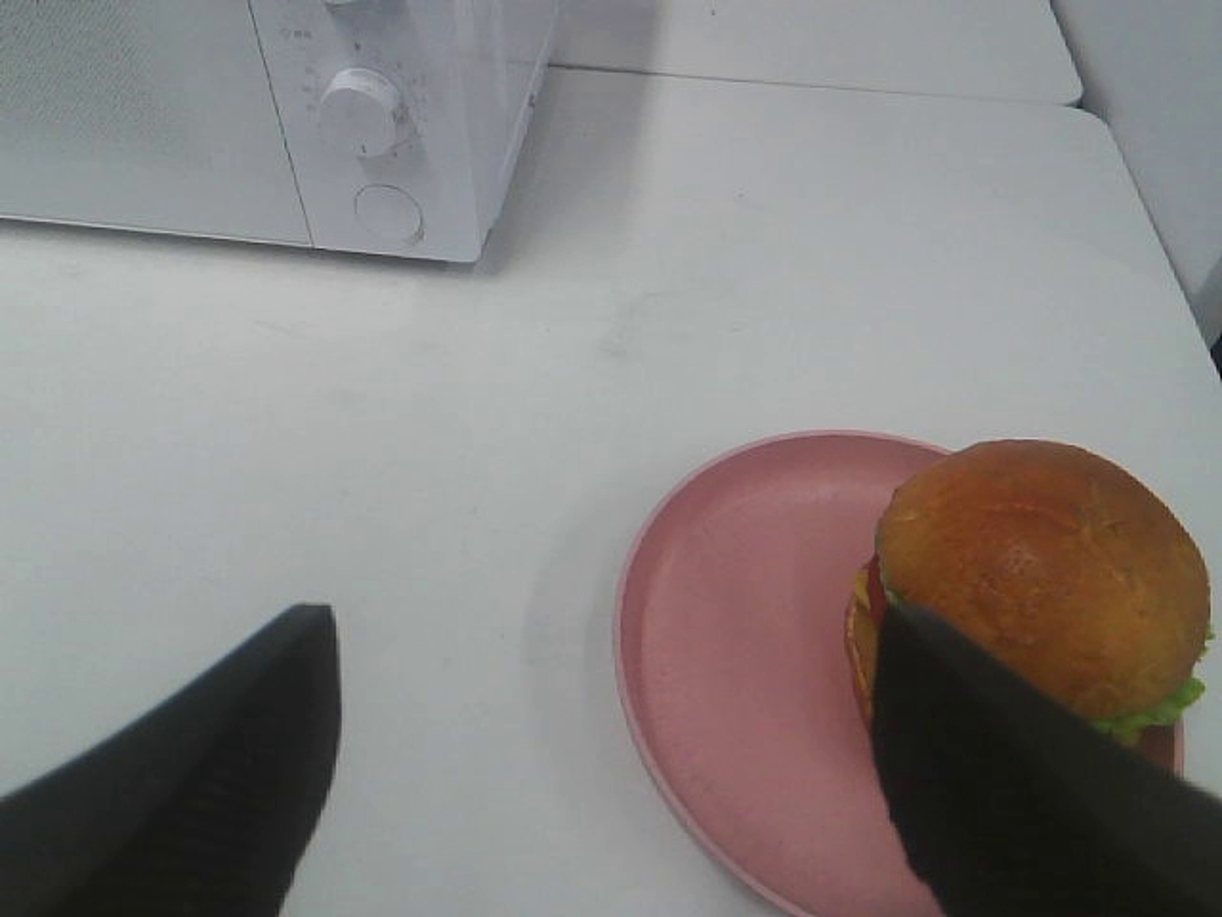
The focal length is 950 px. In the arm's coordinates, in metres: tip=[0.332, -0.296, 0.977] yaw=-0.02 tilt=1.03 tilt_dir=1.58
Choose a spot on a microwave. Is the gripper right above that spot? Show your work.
Microwave: pixel (270, 115)
Spot straight below the gripper: below the image
Error right in the image: about -0.165 m
Error up in the image: about 0.357 m
Image right, in the arm's axes = (cos(yaw), sin(yaw)) = (cos(-0.02), sin(-0.02)) = (1.000, -0.020)
Image up, in the arm's axes = (-sin(yaw), cos(yaw)) = (0.020, 1.000)
Move = error right * image right + error up * image up = -0.165 * (1.000, -0.020) + 0.357 * (0.020, 1.000) = (-0.158, 0.360) m
New position = tip + move = (0.332, -0.296) + (-0.158, 0.360) = (0.174, 0.064) m
Distance to move = sqrt((-0.158)^2 + 0.360^2) = 0.393 m
Lined up (within 0.02 m)? 0.393 >= 0.02, so no
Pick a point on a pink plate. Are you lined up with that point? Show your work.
Pink plate: pixel (736, 631)
Spot straight below the gripper: below the image
Error right in the image: about 0.048 m
Error up in the image: about 0.121 m
Image right, in the arm's axes = (cos(yaw), sin(yaw)) = (cos(-0.02), sin(-0.02)) = (1.000, -0.020)
Image up, in the arm's axes = (-sin(yaw), cos(yaw)) = (0.020, 1.000)
Move = error right * image right + error up * image up = 0.048 * (1.000, -0.020) + 0.121 * (0.020, 1.000) = (0.050, 0.120) m
New position = tip + move = (0.332, -0.296) + (0.050, 0.120) = (0.382, -0.176) m
Distance to move = sqrt(0.050^2 + 0.120^2) = 0.130 m
Lined up (within 0.02 m)? 0.130 >= 0.02, so no
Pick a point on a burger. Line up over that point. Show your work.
Burger: pixel (1041, 574)
Spot straight below the gripper: below the image
Error right in the image: about 0.120 m
Error up in the image: about 0.082 m
Image right, in the arm's axes = (cos(yaw), sin(yaw)) = (cos(-0.02), sin(-0.02)) = (1.000, -0.020)
Image up, in the arm's axes = (-sin(yaw), cos(yaw)) = (0.020, 1.000)
Move = error right * image right + error up * image up = 0.120 * (1.000, -0.020) + 0.082 * (0.020, 1.000) = (0.122, 0.080) m
New position = tip + move = (0.332, -0.296) + (0.122, 0.080) = (0.454, -0.216) m
Distance to move = sqrt(0.122^2 + 0.080^2) = 0.146 m
Lined up before moving (within 0.02 m)? 0.146 >= 0.02, so no
